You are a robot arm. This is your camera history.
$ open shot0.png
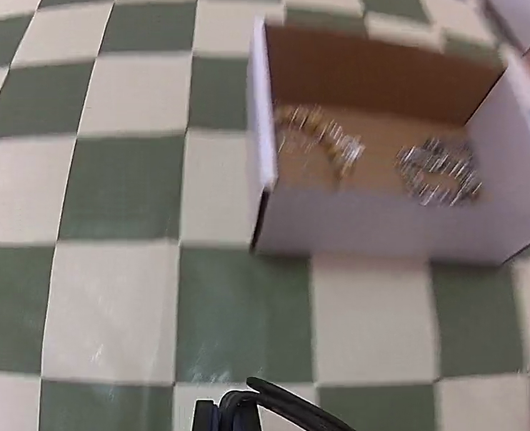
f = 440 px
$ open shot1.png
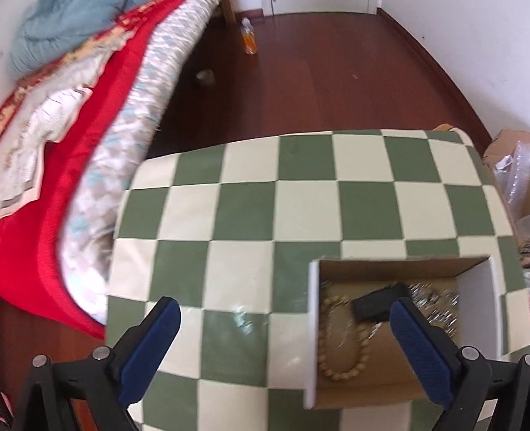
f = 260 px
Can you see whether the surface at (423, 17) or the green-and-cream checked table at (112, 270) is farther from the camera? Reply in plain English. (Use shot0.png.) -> Seen from the camera, of the surface at (423, 17) and the green-and-cream checked table at (112, 270) the further one is the surface at (423, 17).
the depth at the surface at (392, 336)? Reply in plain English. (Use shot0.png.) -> The surface at (392, 336) lies at roughly 23.6 centimeters from the camera.
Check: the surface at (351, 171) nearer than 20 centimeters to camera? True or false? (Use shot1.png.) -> False.
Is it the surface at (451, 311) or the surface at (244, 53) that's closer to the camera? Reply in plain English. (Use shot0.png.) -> In the comparison between the surface at (451, 311) and the surface at (244, 53), the closer to the camera is the surface at (451, 311).
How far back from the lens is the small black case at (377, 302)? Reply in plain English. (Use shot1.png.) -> Seen from the camera, the small black case at (377, 302) lies at a depth of 19.6 centimeters.
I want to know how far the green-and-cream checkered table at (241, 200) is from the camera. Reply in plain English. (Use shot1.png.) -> Judging by eye, the green-and-cream checkered table at (241, 200) is 31.1 centimeters from the camera.
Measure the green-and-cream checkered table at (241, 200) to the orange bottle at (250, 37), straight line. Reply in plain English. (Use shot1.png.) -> As the crow flies, the green-and-cream checkered table at (241, 200) to the orange bottle at (250, 37) is 131.7 centimeters.
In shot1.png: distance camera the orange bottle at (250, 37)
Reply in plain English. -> The orange bottle at (250, 37) appears at a camera distance of 118.7 centimeters.
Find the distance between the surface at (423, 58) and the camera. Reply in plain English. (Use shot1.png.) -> The surface at (423, 58) sits 109.2 centimeters from the camera.
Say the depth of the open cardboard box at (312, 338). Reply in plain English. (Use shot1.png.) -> The open cardboard box at (312, 338) appears at a camera distance of 16.8 centimeters.
